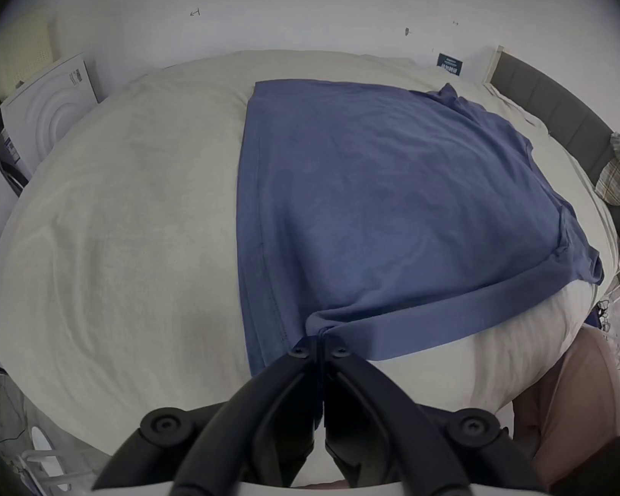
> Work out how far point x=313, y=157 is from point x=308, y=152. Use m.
Looks like 0.010 metres.
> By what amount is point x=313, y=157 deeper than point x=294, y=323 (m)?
Around 0.080 metres deeper.
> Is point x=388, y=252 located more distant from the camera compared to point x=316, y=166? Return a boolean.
False
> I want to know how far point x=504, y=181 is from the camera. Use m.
That's 0.241 metres.
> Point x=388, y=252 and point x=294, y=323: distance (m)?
Around 0.094 metres.
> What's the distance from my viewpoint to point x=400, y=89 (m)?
It's roughly 0.375 metres from the lens.
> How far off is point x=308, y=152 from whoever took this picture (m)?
0.224 metres.
